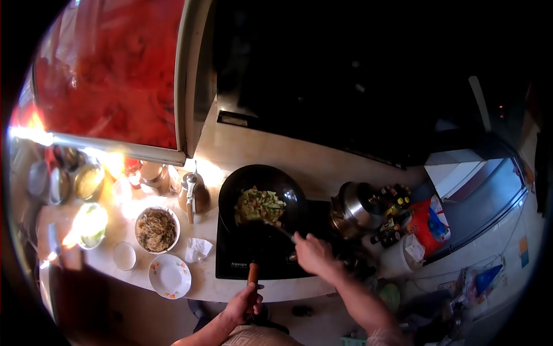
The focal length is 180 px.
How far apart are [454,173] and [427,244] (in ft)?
1.309

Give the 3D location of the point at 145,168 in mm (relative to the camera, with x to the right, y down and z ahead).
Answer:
(-529, -16, 548)

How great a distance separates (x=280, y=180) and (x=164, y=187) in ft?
1.580

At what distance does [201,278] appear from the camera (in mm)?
526

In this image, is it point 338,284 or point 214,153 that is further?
point 214,153

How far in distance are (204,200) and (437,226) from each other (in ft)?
3.659

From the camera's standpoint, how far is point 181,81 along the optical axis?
141 millimetres

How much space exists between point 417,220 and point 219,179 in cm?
99.4

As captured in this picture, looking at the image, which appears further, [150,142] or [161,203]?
[161,203]

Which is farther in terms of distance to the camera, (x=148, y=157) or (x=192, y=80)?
(x=148, y=157)

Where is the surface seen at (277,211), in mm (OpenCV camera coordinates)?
(-11, 152, 686)

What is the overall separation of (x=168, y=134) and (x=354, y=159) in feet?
2.849

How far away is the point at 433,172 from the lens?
0.520 metres

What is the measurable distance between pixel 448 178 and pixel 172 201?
1140 millimetres

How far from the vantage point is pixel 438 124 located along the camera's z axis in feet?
1.679

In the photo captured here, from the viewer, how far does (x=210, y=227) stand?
646mm

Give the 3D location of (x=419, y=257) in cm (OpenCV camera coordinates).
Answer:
(62.8, 38.4, 54.7)

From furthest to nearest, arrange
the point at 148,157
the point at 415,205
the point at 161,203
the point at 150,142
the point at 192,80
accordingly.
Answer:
the point at 415,205
the point at 161,203
the point at 148,157
the point at 150,142
the point at 192,80

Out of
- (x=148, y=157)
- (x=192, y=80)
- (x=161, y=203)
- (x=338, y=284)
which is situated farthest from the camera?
(x=161, y=203)

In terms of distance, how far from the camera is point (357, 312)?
28.6cm

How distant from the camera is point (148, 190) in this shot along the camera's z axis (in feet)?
1.903

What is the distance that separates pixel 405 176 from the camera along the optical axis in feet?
2.871

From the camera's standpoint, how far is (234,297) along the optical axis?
36.2 centimetres
